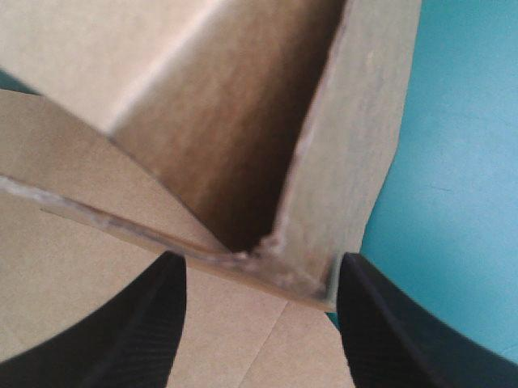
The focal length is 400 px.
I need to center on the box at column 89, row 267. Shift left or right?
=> left
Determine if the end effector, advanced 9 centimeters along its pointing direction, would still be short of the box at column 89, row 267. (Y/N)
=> Y
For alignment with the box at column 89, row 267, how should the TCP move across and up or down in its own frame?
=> left: 13.1 centimeters; down: 10.2 centimeters
